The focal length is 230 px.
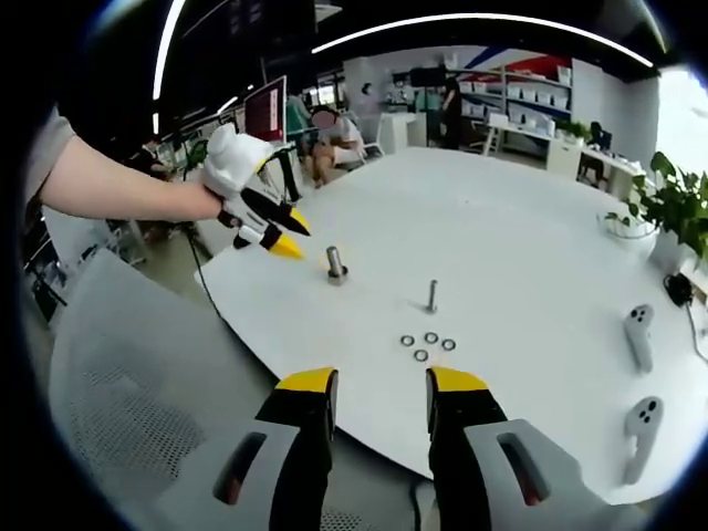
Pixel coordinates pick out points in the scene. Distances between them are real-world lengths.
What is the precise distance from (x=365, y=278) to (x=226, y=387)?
11.40 inches

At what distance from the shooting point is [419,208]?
1.876 ft

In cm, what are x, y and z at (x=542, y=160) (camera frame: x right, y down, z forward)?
(337.1, -208.3, 335.7)

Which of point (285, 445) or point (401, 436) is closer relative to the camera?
point (285, 445)

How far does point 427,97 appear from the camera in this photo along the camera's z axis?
3386mm

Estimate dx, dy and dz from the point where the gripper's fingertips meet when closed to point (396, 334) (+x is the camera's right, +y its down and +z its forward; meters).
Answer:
(0.022, 0.036, 0.177)

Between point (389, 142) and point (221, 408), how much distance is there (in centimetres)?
388.6

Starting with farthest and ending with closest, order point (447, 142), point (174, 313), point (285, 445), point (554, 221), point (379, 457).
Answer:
point (447, 142), point (554, 221), point (174, 313), point (379, 457), point (285, 445)

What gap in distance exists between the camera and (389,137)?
3.356 meters

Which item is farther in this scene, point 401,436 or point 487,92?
point 487,92

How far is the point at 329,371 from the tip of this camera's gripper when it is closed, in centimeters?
4.2

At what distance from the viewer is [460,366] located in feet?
0.836

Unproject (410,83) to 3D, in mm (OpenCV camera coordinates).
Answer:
(798, -3713, 3636)

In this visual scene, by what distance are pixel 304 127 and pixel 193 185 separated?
186.2 centimetres

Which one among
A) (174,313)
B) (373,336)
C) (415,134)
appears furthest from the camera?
(415,134)

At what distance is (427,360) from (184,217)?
353 millimetres

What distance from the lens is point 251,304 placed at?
0.377 metres

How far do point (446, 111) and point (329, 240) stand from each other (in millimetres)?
4482

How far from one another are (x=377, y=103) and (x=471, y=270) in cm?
547.7

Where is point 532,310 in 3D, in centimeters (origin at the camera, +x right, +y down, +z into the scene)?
(24.9, 6.8, 29.6)

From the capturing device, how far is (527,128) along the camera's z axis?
211.3 centimetres

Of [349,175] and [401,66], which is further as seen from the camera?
[401,66]

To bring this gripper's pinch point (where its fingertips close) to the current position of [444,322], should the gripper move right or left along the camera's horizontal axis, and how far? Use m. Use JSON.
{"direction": "right", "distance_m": 0.090}

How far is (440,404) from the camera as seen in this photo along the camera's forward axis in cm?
7.6

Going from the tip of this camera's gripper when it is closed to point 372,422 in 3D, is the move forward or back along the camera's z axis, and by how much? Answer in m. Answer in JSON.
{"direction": "forward", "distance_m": 0.089}

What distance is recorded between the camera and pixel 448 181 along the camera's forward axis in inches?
27.66

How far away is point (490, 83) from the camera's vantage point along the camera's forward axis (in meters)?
3.520
